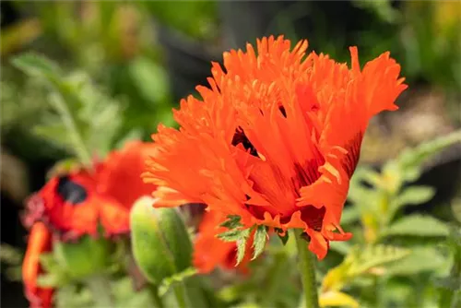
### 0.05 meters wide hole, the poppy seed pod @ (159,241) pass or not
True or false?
True

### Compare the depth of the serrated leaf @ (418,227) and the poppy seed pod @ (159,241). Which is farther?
The serrated leaf

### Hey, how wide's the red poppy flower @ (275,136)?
0.104 meters

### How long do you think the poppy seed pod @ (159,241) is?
0.036 meters

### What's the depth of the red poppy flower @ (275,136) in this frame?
0.488 meters

